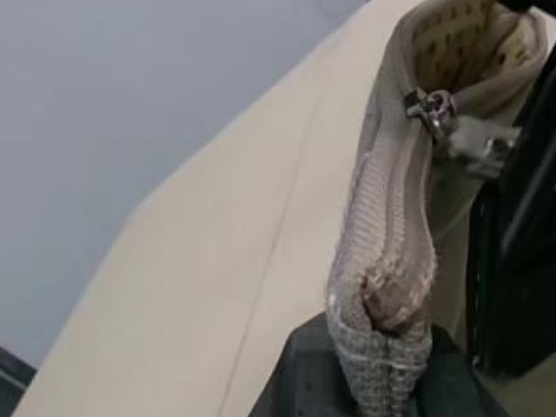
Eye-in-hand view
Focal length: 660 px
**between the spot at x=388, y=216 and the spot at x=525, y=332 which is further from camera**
The spot at x=525, y=332, it's more distant.

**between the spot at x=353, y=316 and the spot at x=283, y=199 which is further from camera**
The spot at x=283, y=199, it's more distant.

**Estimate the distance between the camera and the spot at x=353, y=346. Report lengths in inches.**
It's 2.7in away.

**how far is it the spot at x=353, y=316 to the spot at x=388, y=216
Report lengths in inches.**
Somewhere around 0.6in.

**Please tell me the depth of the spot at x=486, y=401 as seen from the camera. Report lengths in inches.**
2.7in, roughly.

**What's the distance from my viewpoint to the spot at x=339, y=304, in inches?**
2.8in from the camera.

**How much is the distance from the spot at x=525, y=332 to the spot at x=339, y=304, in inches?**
About 1.9in, straight-line.

